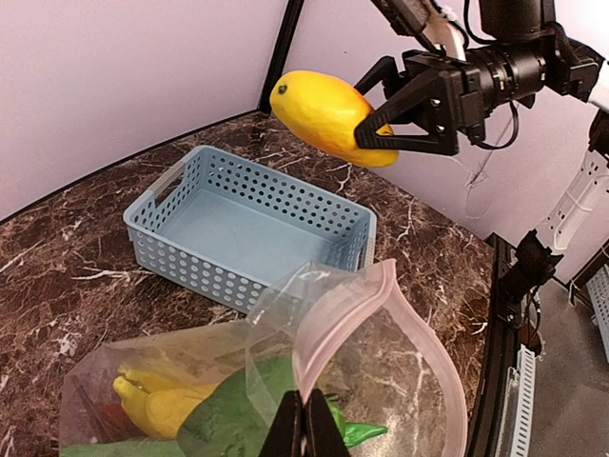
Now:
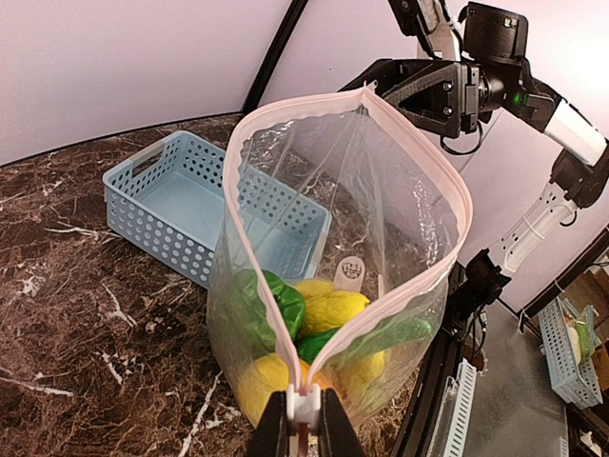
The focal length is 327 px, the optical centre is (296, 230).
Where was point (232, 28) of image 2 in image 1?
[235, 24]
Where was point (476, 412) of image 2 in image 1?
[538, 400]
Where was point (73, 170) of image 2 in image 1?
[92, 206]
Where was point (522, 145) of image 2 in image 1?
[557, 110]
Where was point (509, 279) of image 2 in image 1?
[561, 257]
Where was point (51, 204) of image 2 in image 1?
[74, 248]
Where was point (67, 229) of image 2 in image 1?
[95, 275]
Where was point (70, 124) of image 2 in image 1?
[80, 156]
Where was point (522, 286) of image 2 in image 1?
[571, 258]
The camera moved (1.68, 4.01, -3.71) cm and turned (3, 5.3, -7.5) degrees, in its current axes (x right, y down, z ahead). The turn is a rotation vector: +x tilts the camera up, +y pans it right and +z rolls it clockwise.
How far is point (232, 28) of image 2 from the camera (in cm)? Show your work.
Match in image 1: (235, 24)
Lens distortion: too large to triangulate
Estimated depth: about 66.1 cm
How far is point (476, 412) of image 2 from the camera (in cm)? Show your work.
Match in image 1: (538, 400)
Lens distortion: too large to triangulate
Estimated depth: about 44.3 cm
